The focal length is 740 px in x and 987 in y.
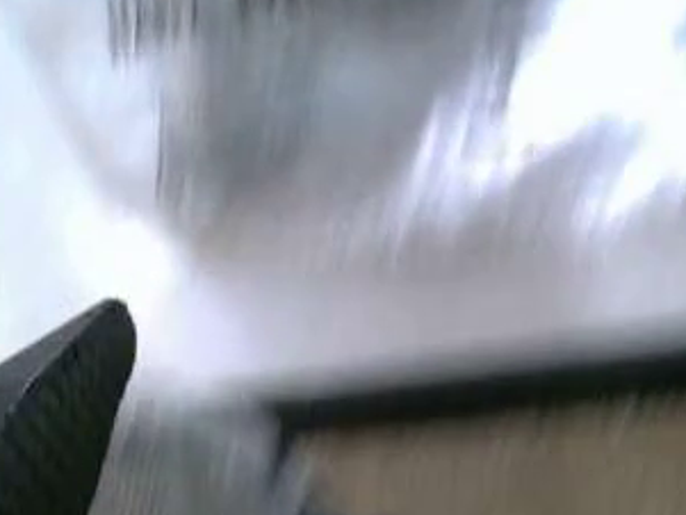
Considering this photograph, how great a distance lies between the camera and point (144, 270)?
1.737 ft

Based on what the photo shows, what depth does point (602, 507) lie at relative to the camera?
1.560 feet

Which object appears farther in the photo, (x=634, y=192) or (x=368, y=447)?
(x=368, y=447)

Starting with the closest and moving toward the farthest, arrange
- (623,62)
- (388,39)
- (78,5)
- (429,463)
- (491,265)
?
(623,62) < (388,39) < (78,5) < (491,265) < (429,463)

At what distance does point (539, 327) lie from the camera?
49.0 cm

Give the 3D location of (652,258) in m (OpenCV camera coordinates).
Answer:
(0.186, 0.001, 0.441)

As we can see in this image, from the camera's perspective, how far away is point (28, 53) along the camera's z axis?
41.0cm

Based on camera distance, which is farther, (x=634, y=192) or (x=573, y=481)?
(x=573, y=481)

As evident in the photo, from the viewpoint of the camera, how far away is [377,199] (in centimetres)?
37.0

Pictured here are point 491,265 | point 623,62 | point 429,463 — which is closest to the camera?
point 623,62

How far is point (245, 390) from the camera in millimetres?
582

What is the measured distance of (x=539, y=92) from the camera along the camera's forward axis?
1.024 feet

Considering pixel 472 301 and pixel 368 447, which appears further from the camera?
pixel 368 447

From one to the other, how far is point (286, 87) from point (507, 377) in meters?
0.247

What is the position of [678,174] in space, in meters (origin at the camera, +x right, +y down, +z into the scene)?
(0.130, -0.024, 0.285)

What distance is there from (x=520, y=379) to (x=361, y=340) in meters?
0.114

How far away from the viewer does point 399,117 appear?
0.349 m

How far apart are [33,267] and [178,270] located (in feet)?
0.389

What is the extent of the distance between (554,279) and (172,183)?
236mm

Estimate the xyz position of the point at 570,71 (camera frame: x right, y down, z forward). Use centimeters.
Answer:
(9.3, -5.6, 30.2)

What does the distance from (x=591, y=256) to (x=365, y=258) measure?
0.500 feet

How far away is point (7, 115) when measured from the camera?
0.480 m

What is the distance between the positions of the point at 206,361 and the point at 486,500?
223 millimetres
